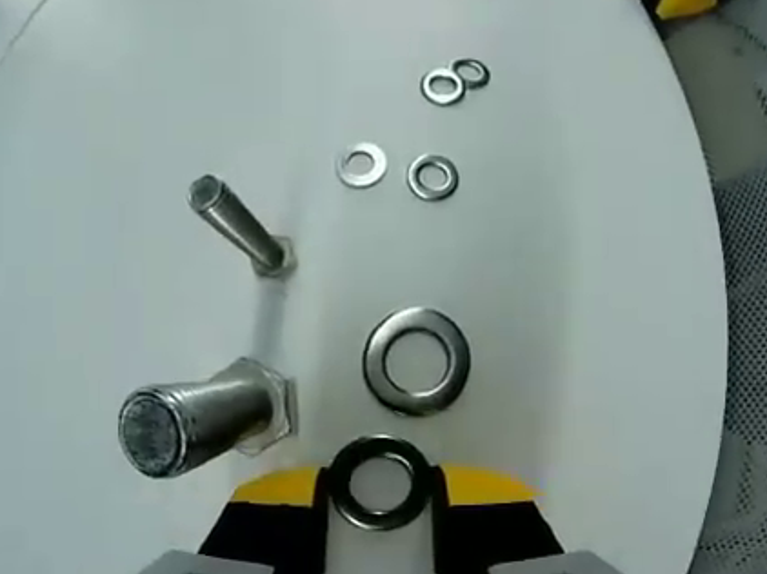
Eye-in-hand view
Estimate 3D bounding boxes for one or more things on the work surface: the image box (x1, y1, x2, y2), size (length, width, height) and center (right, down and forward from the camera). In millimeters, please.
- large silver bolt: [118, 358, 296, 478]; [25, 24, 71]; [-41, 34, 94] mm
- large silver bolt: [189, 174, 296, 278]; [13, 9, 64]; [-38, -14, 106] mm

